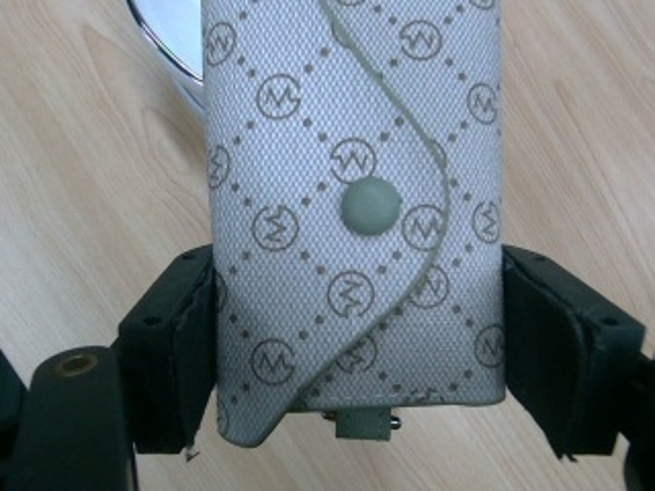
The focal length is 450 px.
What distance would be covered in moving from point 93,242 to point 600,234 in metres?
0.304

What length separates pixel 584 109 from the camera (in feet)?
0.942

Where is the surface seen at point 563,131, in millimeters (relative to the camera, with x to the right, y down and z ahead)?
(150, -72, 284)

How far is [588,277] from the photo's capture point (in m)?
0.280

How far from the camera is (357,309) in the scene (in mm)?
71

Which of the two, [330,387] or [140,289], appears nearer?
[330,387]

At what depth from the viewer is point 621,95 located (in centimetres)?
29.2

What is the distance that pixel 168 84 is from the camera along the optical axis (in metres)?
0.251

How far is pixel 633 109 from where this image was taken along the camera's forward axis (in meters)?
0.292

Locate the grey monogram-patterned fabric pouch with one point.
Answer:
[353, 219]

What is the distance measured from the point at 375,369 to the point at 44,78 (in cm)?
26.1

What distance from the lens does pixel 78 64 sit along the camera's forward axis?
9.63 inches

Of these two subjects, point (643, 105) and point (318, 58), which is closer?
point (318, 58)

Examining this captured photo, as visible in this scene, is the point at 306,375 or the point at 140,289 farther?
the point at 140,289

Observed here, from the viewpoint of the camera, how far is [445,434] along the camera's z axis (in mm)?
260

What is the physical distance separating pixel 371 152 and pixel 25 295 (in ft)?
0.775

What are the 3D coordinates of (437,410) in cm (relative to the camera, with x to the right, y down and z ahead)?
(6.4, 9.6, 26.0)

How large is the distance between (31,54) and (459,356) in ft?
0.915
